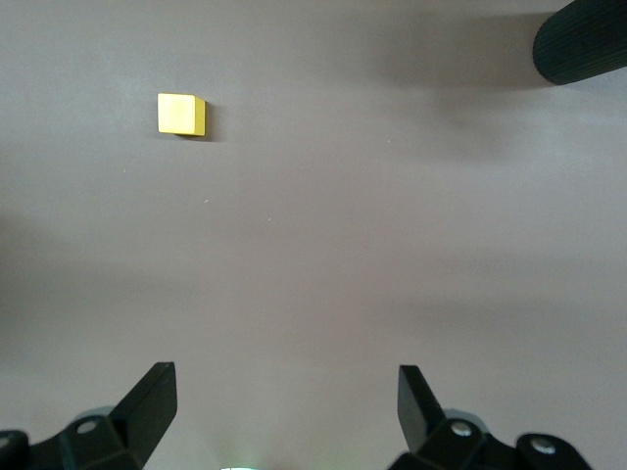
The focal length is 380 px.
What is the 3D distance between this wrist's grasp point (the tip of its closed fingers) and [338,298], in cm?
43.5

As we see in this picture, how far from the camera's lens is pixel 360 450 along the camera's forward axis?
647mm

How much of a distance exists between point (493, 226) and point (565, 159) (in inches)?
5.45

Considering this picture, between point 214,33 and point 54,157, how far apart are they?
11.93 inches

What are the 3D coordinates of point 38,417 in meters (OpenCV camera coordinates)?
(-0.482, 0.315, 0.653)

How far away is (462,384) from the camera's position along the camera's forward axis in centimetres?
61.6

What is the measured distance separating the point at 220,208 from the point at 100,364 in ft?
1.125

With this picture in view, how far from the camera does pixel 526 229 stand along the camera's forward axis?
22.22 inches

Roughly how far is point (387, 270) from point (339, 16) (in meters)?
0.370

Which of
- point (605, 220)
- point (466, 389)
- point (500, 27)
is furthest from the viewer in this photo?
point (466, 389)

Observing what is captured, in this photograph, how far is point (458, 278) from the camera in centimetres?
58.2

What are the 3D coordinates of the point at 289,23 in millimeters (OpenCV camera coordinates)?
(-37, -294, 520)

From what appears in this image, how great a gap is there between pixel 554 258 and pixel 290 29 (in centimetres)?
51.4

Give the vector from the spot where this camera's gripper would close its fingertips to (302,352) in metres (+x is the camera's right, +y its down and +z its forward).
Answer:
(-0.011, 0.129, 0.451)

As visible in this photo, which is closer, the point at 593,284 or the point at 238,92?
the point at 238,92

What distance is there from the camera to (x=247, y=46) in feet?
1.731

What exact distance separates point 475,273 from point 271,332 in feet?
1.088

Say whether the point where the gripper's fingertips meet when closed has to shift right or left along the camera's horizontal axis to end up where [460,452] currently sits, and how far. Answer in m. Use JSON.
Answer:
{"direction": "right", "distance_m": 0.047}

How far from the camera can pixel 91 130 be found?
21.91 inches

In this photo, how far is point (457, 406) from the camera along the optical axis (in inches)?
24.55

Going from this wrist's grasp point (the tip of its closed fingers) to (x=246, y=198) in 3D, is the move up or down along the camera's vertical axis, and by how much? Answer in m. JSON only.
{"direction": "up", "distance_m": 0.117}

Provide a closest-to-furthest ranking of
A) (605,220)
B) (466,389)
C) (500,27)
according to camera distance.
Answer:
(500,27) < (605,220) < (466,389)

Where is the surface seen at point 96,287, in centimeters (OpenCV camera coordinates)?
(-35.2, 8.2, 60.4)

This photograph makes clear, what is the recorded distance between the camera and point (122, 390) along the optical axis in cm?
63.8

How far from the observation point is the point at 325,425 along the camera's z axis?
640mm

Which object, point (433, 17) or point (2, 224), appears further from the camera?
point (2, 224)
